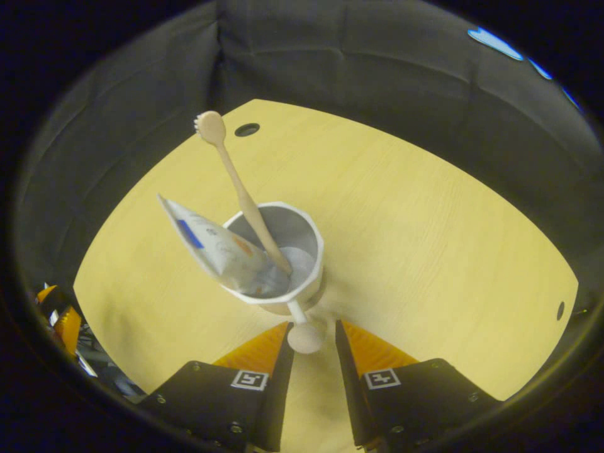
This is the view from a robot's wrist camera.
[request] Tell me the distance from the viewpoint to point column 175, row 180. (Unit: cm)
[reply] 34.7
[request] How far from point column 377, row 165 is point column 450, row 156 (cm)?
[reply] 24.6
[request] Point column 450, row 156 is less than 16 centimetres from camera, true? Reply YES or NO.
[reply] NO
